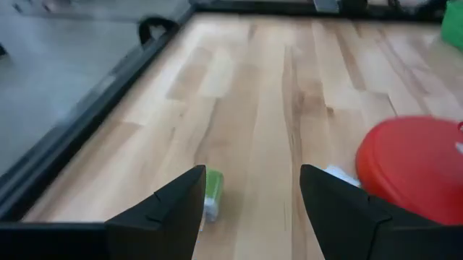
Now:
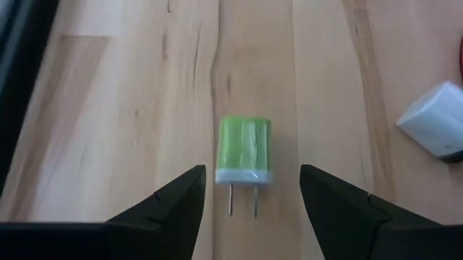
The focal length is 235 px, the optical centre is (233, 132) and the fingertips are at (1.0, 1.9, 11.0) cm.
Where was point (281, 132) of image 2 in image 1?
[234, 189]
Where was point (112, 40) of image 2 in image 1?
[142, 126]
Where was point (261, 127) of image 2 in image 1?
[215, 178]
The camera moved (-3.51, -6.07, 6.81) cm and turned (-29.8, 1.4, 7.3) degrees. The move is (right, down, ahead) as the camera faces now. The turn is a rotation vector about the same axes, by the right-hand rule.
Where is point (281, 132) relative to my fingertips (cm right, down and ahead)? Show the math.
In image 1: (234, 189)
Lens distortion: small
With the camera's turn undone = (234, 189) rotated by (29.8, -1.4, -7.3) degrees = (227, 64)
Disparity in y = 64 - 132 = -68 px
Pixels from centre = 64 - 132 = -68 px
Depth = (focal length * move down - pixels from centre * move ahead) / disparity = (235 * (-6.07) - (-68) * 6.81) / (-68) = (-1426.45 - (-463.08)) / (-68) = -963.37 / (-68) = 14.2 cm
Right of the camera = (x - centre x) * depth / focal length = (281 - 233) * 14.2 / 235 = 2.9 cm
Down from the camera = (y - centre y) * depth / focal length = (132 - 132) * 14.2 / 235 = 0.0 cm
From the fingertips = (right, down, depth) - fingertips = (2.9, 0.0, 14.2) - (1.0, 1.9, 11.0) = (1.9, -1.9, 3.2) cm
Is that point where the fingertips would close? no
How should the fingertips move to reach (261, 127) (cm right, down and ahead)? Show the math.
In image 1: (215, 178)
Lens distortion: small
With the camera's turn undone = (215, 178) rotated by (29.8, -1.4, -7.3) degrees = (206, 55)
Disparity in y = 55 - 127 = -72 px
Pixels from centre = 55 - 132 = -77 px
Depth = (focal length * move down - pixels from centre * move ahead) / disparity = (235 * (-6.07) - (-77) * 6.81) / (-72) = (-1426.45 - (-524.37)) / (-72) = -902.08 / (-72) = 12.5 cm
Right of the camera = (x - centre x) * depth / focal length = (261 - 233) * 12.5 / 235 = 1.5 cm
Down from the camera = (y - centre y) * depth / focal length = (127 - 132) * 12.5 / 235 = -0.3 cm
From the fingertips = (right, down, depth) - fingertips = (1.5, -0.3, 12.5) - (1.0, 1.9, 11.0) = (0.5, -2.2, 1.5) cm
Is that point where the fingertips would close? no
